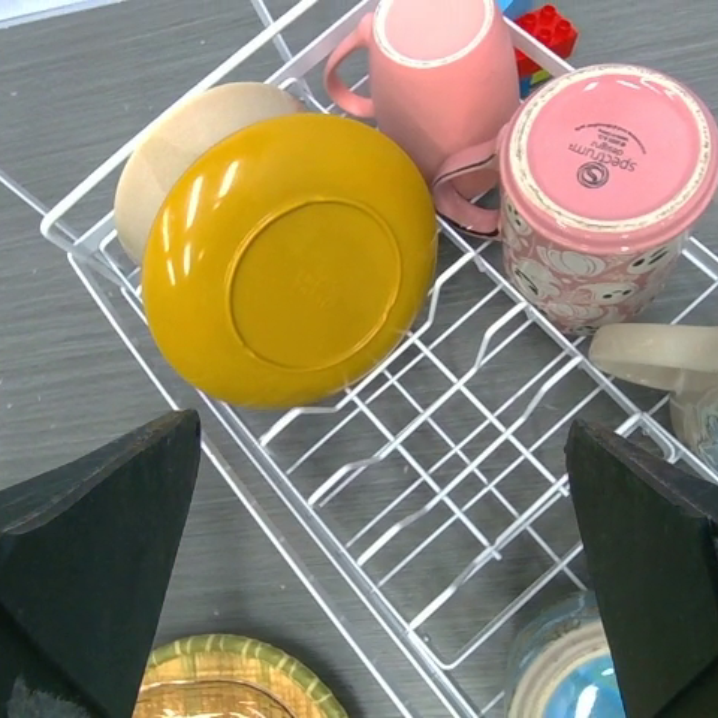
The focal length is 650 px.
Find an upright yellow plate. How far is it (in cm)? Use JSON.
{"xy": [289, 259], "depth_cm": 28.7}
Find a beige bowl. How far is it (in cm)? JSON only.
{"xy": [189, 135], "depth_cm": 27.4}
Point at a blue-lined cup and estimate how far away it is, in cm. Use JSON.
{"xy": [569, 681], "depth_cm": 21.1}
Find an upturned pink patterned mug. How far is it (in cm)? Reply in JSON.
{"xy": [605, 180], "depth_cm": 25.4}
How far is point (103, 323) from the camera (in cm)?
46.2
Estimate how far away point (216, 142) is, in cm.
27.6
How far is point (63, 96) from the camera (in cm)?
52.4
